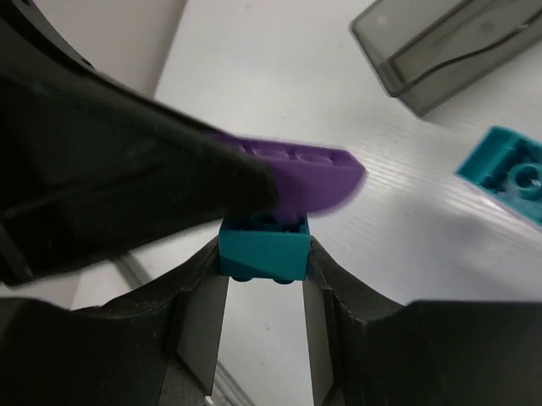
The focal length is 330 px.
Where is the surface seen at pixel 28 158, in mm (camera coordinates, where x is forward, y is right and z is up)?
(92, -70, 12)

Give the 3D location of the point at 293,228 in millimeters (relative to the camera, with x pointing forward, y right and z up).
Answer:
(121, 5, -10)

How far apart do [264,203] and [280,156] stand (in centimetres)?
1.9

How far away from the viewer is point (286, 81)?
38.4cm

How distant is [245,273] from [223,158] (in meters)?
0.05

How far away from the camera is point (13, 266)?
9.3 centimetres

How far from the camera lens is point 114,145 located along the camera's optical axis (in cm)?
9.4

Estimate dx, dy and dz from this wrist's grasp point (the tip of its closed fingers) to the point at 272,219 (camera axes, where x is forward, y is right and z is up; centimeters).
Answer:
(-2.7, 0.4, 1.2)

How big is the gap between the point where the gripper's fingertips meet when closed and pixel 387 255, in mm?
176

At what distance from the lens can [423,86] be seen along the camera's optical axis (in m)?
0.23

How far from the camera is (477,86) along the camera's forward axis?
0.855ft

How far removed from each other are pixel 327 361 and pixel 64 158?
0.288ft

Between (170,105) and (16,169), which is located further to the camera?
(170,105)

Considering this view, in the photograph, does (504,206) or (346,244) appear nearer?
(504,206)

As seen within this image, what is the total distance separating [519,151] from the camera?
16.1 cm

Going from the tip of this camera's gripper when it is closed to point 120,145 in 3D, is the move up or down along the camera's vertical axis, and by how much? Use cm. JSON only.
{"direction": "up", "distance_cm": 3.5}

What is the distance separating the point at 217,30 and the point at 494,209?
1.389 feet

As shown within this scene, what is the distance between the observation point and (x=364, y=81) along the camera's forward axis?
32.3 centimetres

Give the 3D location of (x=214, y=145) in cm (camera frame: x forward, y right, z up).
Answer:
(9.9, -1.9, 1.7)

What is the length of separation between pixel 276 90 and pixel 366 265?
0.741ft

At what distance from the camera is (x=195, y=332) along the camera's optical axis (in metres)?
0.09

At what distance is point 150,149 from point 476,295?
0.25m

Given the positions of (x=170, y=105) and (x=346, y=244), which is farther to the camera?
(x=170, y=105)

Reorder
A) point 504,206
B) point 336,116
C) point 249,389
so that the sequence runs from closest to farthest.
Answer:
point 504,206, point 336,116, point 249,389

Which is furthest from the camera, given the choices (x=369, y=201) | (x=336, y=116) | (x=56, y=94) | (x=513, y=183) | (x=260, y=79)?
(x=260, y=79)

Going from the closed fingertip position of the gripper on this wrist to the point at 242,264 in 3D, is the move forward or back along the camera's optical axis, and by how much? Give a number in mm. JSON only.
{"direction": "back", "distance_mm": 29}

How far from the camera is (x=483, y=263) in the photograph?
0.25 metres
